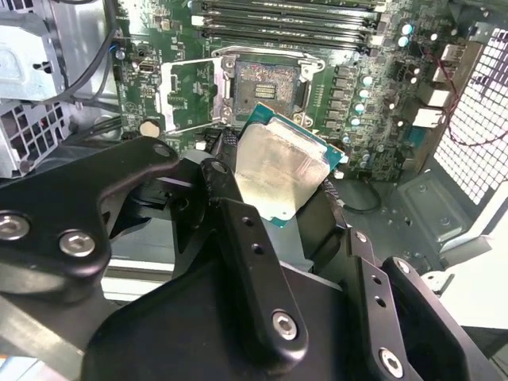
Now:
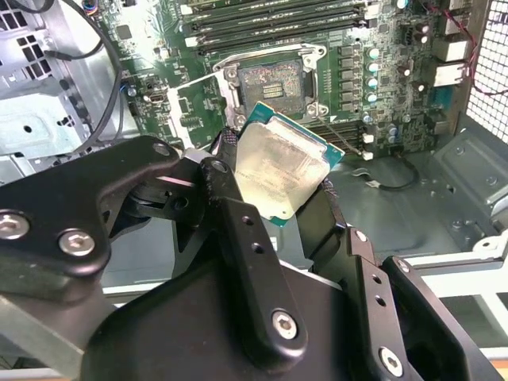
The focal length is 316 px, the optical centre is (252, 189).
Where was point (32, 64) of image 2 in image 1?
out of view
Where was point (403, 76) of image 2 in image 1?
[387, 109]
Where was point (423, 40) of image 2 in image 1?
[412, 81]
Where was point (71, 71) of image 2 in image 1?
[56, 13]
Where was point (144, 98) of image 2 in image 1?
[133, 64]
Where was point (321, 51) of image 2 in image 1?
[319, 65]
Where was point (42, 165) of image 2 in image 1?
[2, 108]
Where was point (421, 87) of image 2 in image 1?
[400, 123]
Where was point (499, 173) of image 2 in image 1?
[453, 216]
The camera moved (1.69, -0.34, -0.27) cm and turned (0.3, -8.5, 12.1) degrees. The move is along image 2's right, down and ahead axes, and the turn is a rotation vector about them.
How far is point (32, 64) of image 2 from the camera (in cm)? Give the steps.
In image 1: out of view, so can't triangulate
Estimated depth ≈ 27.6 cm
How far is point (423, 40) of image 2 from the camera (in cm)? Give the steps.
In image 1: (412, 81)
Lens distortion: small
With the camera's turn undone = (412, 81) rotated by (-0.3, 8.5, -12.1) degrees = (446, 35)
Shift in x = 446 - 423 = 23 px
Pixels from centre = 446 - 252 = 194 px
Depth = (focal length · move right - pixels from centre · move ahead) / shift = (316 · 1.69 - 194 · (-0.27)) / 23 = (534.04 - (-52.38)) / 23 = 586.42 / 23 = 25.5 cm
